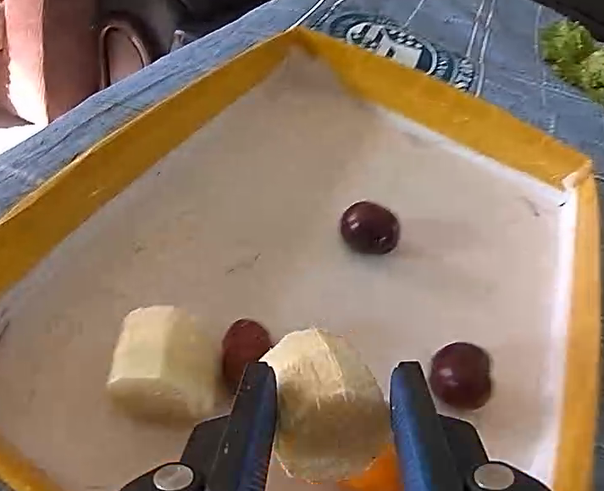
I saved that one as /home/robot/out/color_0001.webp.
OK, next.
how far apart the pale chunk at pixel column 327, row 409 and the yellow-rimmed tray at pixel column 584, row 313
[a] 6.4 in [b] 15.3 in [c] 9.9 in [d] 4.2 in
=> a
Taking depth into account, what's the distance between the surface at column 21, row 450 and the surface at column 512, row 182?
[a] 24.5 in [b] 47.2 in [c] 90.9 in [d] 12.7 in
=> d
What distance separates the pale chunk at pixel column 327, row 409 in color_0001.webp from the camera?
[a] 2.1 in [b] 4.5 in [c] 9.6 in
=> b
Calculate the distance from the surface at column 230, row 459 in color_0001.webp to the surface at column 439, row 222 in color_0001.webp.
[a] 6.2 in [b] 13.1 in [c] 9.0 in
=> c
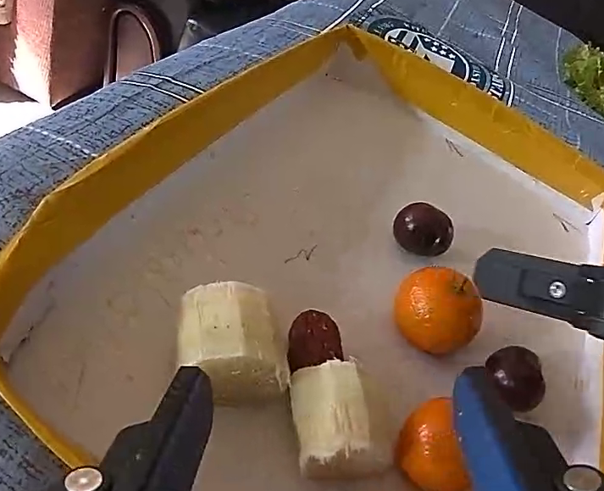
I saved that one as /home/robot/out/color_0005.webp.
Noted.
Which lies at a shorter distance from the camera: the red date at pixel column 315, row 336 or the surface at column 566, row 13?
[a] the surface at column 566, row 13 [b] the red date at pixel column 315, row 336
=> b
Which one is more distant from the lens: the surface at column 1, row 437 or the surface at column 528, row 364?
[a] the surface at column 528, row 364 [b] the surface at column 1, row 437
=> a
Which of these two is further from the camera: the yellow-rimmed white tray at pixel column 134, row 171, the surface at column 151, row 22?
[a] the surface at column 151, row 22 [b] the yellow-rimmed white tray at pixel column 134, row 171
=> a
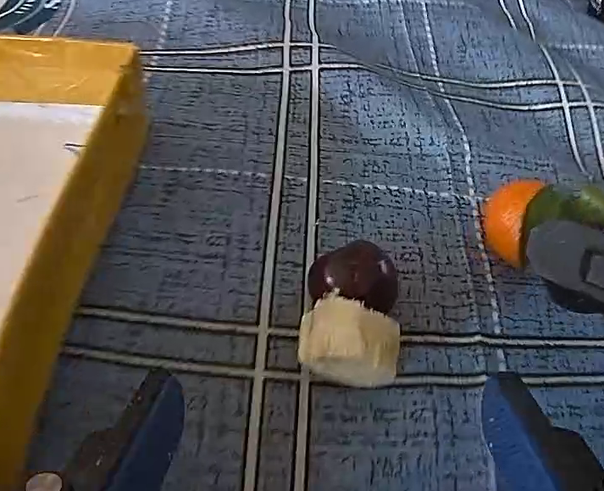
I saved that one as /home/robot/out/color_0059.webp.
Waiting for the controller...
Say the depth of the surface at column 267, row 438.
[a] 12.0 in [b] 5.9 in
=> b
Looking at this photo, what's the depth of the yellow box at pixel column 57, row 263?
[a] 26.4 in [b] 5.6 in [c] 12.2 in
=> b
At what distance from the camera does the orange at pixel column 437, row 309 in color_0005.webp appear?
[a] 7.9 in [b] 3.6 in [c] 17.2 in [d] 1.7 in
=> a
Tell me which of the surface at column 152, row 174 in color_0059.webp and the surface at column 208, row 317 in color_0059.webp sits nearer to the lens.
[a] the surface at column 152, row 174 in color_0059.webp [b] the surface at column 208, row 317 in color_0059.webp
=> b
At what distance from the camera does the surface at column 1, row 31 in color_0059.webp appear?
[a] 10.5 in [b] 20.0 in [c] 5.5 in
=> a
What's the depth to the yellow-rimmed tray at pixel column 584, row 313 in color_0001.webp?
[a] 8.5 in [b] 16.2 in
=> a
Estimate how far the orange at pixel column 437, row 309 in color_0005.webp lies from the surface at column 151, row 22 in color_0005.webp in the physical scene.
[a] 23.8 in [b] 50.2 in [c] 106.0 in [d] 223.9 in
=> b
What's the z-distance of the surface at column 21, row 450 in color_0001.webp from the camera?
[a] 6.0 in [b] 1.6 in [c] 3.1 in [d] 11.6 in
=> a
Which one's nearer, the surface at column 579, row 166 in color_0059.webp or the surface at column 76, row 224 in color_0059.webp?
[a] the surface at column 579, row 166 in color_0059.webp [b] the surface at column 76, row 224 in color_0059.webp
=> b
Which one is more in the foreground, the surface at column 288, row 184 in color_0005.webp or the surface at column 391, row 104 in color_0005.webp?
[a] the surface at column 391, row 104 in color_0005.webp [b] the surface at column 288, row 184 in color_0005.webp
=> b
